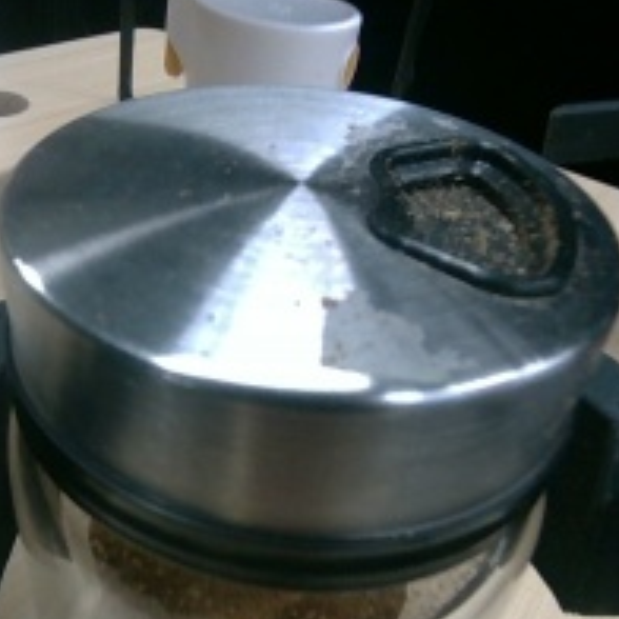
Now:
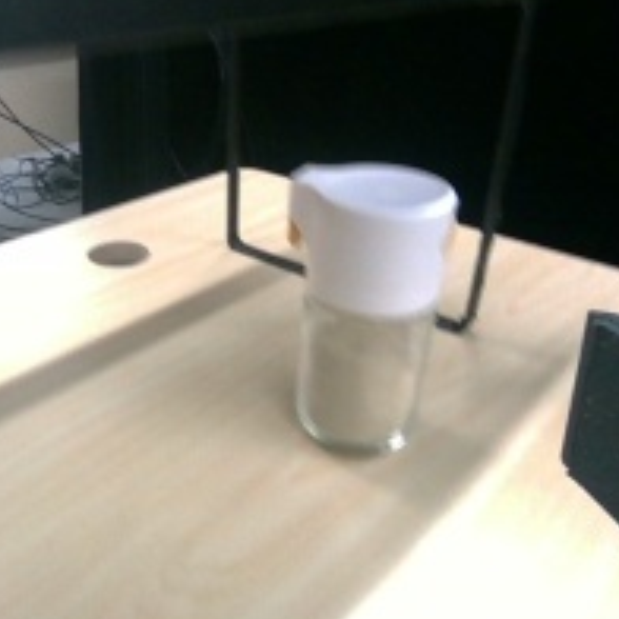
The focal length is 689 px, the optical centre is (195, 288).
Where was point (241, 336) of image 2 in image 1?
hidden
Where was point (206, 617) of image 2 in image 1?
hidden
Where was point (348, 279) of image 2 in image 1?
hidden
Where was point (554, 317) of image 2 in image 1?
hidden
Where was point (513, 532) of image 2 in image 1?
hidden
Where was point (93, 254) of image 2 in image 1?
out of view
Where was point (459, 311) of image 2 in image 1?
hidden
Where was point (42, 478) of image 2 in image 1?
out of view
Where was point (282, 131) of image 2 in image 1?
out of view
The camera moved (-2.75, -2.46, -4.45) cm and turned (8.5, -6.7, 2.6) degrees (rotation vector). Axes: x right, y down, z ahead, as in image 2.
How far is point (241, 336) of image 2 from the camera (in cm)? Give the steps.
Match in image 1: hidden, so can't triangulate
Estimated depth ≈ 45.9 cm
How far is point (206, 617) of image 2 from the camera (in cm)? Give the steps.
Match in image 1: hidden, so can't triangulate
Estimated depth ≈ 26.8 cm
